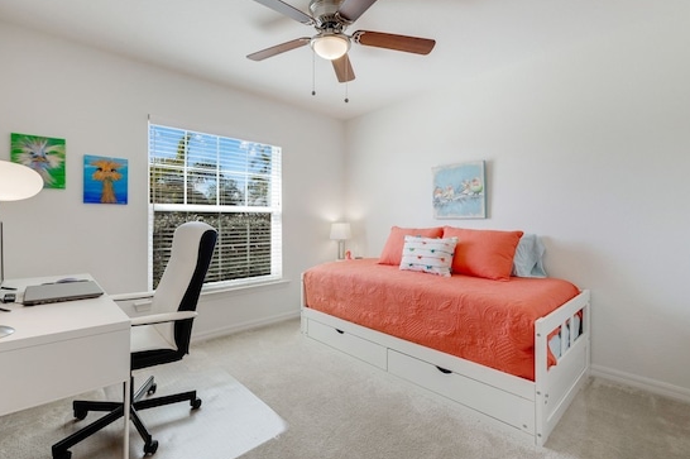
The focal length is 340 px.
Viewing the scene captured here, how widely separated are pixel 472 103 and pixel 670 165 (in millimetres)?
1566

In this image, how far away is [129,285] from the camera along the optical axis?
9.18 feet

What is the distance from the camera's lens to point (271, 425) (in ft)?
6.30

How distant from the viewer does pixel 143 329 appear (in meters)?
1.96

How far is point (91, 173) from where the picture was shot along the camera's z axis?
259 centimetres

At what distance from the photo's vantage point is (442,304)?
2.19 metres

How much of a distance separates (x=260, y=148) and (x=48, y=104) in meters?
1.82

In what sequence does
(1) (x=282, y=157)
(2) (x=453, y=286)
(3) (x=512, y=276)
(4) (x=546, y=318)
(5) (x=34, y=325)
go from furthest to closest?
1. (1) (x=282, y=157)
2. (3) (x=512, y=276)
3. (2) (x=453, y=286)
4. (4) (x=546, y=318)
5. (5) (x=34, y=325)

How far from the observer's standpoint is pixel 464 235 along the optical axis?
303cm

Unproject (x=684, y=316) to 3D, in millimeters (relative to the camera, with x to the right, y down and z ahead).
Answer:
(2207, 564, 2343)

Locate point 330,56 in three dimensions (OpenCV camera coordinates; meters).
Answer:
(-0.09, -1.07, 2.07)

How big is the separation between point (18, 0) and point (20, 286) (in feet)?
5.78

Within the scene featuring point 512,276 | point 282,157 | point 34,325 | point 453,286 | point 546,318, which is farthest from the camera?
point 282,157

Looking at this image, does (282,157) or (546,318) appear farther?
(282,157)

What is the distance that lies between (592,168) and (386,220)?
2013mm

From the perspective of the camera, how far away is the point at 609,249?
2602mm

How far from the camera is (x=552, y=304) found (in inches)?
83.6

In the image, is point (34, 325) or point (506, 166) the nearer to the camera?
point (34, 325)

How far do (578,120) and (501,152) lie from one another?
0.60 metres

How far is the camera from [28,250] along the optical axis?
233 cm

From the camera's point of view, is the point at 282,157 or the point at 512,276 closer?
the point at 512,276

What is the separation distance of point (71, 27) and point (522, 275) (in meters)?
3.84

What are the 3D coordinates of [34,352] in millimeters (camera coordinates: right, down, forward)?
(-1020, 402, 1083)
